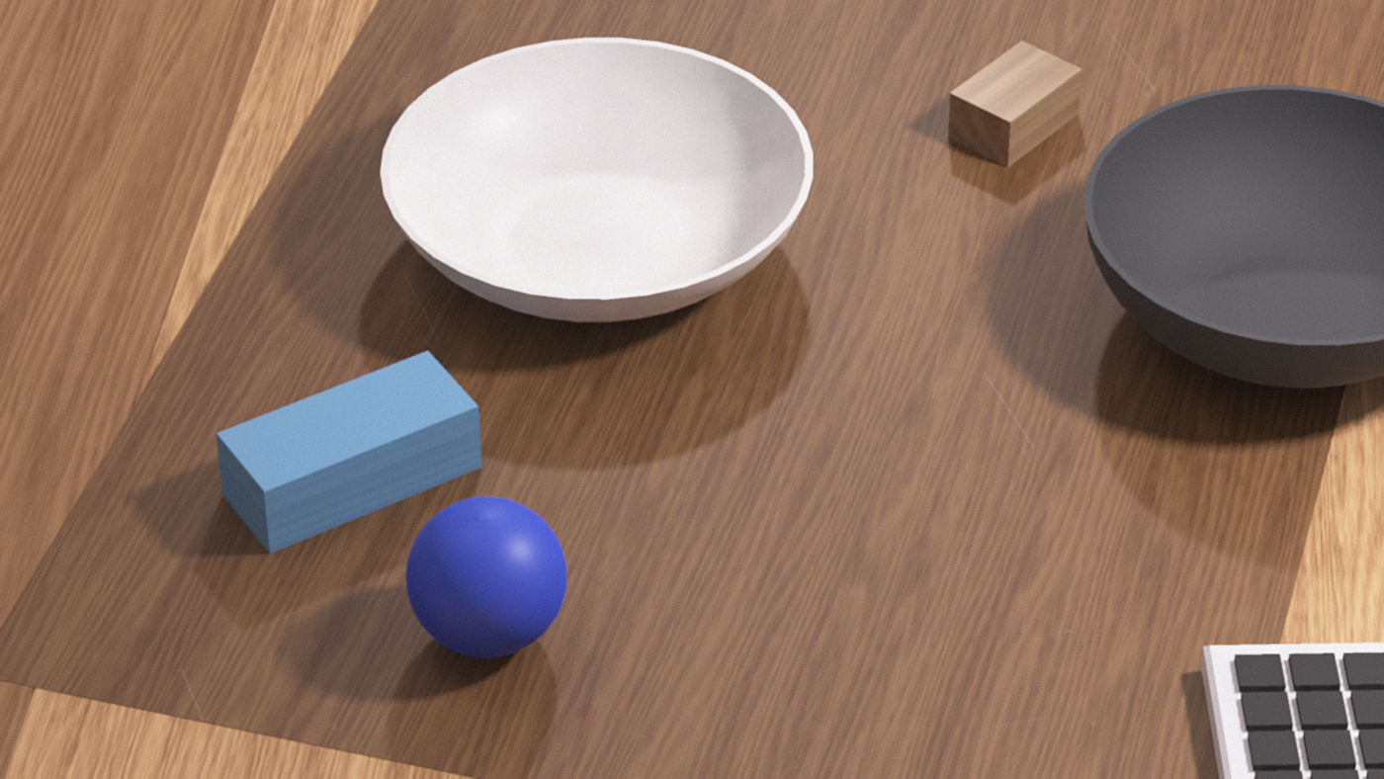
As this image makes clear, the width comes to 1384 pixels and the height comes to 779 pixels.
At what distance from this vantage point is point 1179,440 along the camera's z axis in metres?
1.529

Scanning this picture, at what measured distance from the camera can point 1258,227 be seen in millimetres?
1617

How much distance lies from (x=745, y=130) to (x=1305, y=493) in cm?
28.4

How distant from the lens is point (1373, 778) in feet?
4.495

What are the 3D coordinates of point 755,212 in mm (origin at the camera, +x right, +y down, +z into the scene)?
(25, -71, 1615)

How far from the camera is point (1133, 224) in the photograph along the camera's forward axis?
1595 millimetres

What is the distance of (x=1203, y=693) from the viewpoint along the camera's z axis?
1426 millimetres

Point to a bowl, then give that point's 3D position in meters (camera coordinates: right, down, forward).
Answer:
[597, 177], at (-0.038, -0.086, 1.649)

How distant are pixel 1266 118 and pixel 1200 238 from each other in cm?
5.6

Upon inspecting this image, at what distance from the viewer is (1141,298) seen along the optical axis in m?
1.516

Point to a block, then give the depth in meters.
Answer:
(349, 451), 1.480 meters

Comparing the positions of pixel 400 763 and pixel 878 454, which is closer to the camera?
pixel 400 763

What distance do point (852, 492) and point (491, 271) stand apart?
0.187m

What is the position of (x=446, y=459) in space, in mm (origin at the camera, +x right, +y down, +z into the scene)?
(-91, 26, 1506)

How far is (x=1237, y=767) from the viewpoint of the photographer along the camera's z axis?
137.8 cm

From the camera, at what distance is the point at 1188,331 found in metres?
1.507

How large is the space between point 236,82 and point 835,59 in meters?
1.510

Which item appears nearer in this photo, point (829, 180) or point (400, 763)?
point (400, 763)

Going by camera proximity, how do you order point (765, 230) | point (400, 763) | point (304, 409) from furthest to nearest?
point (765, 230) → point (304, 409) → point (400, 763)
